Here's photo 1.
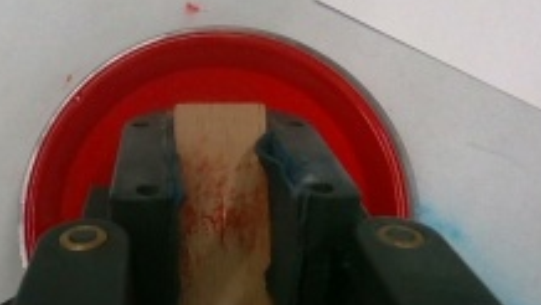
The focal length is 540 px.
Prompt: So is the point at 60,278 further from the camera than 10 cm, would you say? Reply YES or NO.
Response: NO

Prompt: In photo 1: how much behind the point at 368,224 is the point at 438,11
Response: 4.8 cm more distance.

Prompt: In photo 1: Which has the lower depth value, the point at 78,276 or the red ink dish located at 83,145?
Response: The point at 78,276, by the look of it.

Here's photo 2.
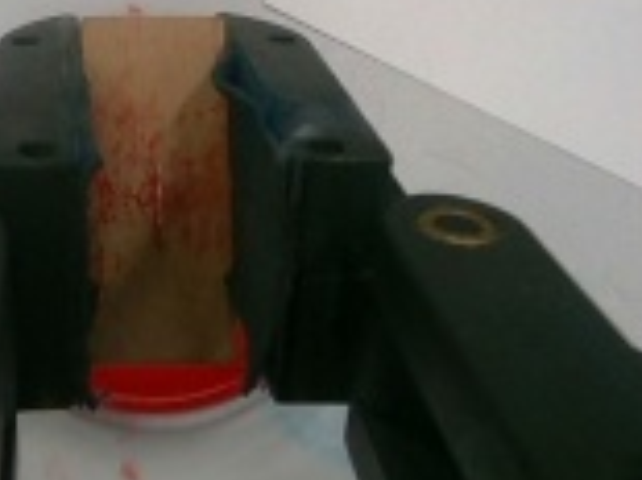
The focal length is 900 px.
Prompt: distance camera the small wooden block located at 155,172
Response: 10.2 cm from the camera.

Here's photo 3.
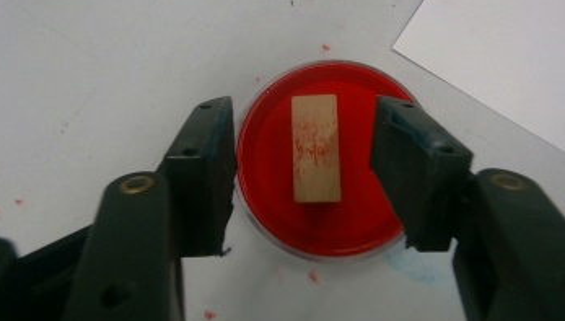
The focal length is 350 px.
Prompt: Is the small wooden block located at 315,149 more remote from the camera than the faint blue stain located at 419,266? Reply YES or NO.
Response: NO

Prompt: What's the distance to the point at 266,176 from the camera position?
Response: I'd estimate 14.0 cm.

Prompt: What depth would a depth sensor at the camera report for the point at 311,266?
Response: I'd estimate 14.6 cm.

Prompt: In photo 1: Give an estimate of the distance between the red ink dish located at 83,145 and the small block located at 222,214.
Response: Approximately 3.4 cm.

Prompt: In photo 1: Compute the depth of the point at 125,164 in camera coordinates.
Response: Its depth is about 8.8 cm.

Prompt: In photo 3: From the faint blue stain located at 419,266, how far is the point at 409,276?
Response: My estimate is 0.6 cm.

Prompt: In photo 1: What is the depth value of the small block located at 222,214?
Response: I'd say 9.9 cm.

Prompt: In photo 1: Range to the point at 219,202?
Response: The depth is 9.9 cm.

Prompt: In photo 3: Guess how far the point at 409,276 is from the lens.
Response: About 14.2 cm.

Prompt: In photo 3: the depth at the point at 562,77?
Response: The camera is 14.7 cm from the point at 562,77.

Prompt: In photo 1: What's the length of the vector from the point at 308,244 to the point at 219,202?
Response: Straight line: 2.2 cm.

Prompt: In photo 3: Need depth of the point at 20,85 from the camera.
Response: Close to 17.1 cm.

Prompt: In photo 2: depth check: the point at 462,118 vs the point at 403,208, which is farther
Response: The point at 462,118 is further away.

